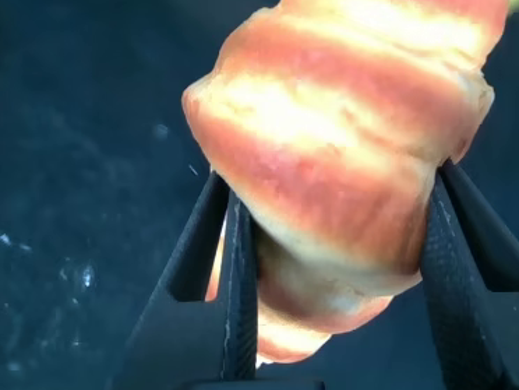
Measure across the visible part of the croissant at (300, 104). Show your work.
Real size: about 5.5 cm
Endpoints: (212, 68), (441, 163)
Apparent size = sqrt((441 - 212)^2 + (163 - 68)^2) = 248 px
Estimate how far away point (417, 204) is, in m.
0.093
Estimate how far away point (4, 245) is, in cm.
18.1
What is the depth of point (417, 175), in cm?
9.4
